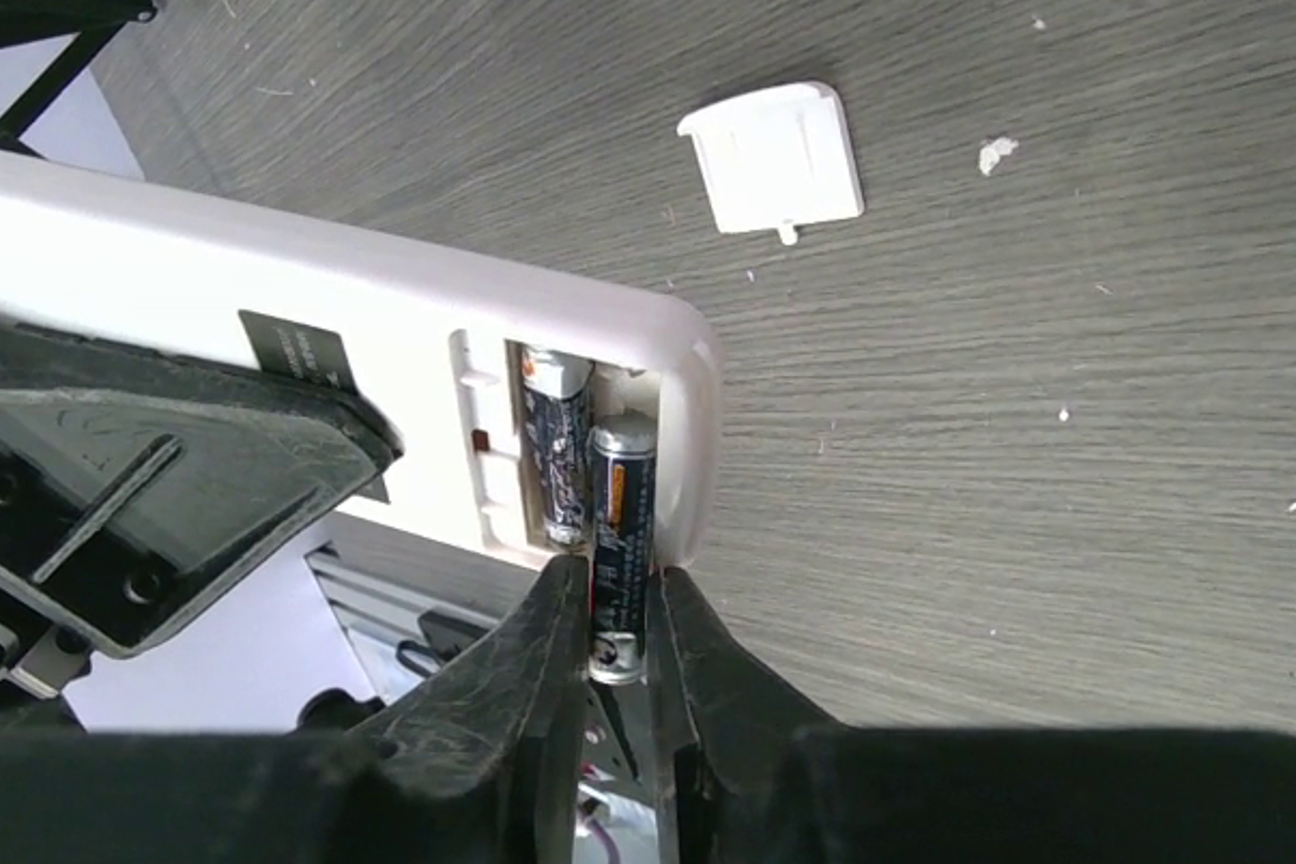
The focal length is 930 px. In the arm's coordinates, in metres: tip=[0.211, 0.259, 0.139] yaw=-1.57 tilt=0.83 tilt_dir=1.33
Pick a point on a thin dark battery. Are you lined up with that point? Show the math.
Thin dark battery: at (626, 433)
Spot straight below the gripper: (1016, 304)
Offset right in the picture ≈ 0.002 m
Offset up in the picture ≈ 0.029 m, ignoring height (the point only appears below the landing spot because of the viewpoint)
Picture right, in the arm's axes = (cos(yaw), sin(yaw)) = (cos(-1.57), sin(-1.57)) = (0.001, -1.000)
Picture up, in the arm's axes = (-sin(yaw), cos(yaw)) = (1.000, 0.001)
Move = offset right * picture right + offset up * picture up = 0.002 * (0.001, -1.000) + 0.029 * (1.000, 0.001) = (0.029, -0.002) m
New position = tip + move = (0.211, 0.259) + (0.029, -0.002) = (0.240, 0.257) m
Length of the move = sqrt(0.029^2 + (-0.002)^2) = 0.029 m
Lined up (within 0.02 m)? 0.029 >= 0.02, so no
